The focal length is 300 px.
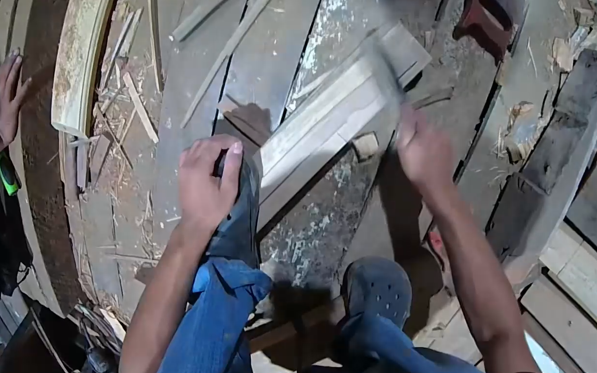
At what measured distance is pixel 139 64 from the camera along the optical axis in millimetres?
438

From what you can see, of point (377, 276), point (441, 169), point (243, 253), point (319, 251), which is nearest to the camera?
point (441, 169)

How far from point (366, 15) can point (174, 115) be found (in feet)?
1.15

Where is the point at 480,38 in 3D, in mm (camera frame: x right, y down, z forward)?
(283, -241, 369)

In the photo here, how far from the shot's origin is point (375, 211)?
1.722ft

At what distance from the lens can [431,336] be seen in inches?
25.44

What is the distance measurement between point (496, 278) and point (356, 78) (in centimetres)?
32.0

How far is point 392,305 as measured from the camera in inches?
18.81

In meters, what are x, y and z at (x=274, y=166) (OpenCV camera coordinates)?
(-0.035, -0.029, 0.433)

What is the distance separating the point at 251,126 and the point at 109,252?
1.620ft

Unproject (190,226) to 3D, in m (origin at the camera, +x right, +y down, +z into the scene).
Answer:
(-0.131, 0.047, 0.344)

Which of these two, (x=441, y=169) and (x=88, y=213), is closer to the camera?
(x=441, y=169)

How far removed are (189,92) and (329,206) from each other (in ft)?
1.02

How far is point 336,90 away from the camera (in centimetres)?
39.9

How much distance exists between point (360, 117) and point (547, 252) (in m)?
0.54

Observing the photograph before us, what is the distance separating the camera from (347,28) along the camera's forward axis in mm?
404

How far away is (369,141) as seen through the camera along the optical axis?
1.525 ft

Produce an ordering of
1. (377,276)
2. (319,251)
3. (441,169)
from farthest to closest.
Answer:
1. (319,251)
2. (377,276)
3. (441,169)

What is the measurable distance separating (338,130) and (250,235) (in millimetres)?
197

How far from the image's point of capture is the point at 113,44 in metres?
0.42

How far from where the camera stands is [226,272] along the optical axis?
368 mm

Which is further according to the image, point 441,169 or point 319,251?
point 319,251

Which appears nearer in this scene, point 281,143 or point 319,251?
point 281,143
